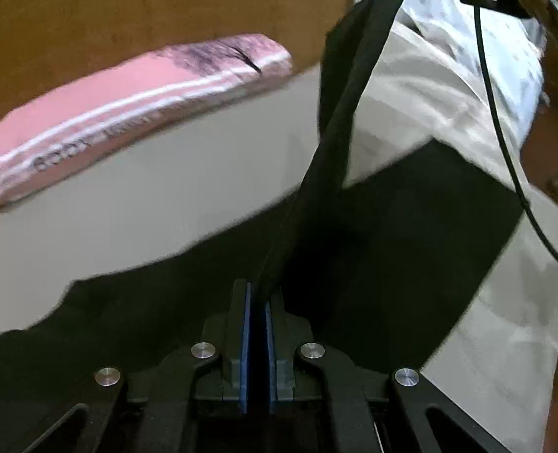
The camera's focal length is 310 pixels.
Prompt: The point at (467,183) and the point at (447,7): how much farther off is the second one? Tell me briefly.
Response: Looks like 44.6 centimetres.

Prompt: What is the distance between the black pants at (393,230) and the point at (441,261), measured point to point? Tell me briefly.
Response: 5.9 centimetres

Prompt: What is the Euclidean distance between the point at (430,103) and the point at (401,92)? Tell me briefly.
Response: I get 7.9 centimetres.

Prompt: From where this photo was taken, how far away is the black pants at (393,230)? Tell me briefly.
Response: The depth is 29.8 centimetres.

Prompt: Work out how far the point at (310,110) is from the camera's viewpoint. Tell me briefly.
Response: Its depth is about 50.4 centimetres.

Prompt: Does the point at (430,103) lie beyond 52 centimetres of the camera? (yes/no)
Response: Yes.

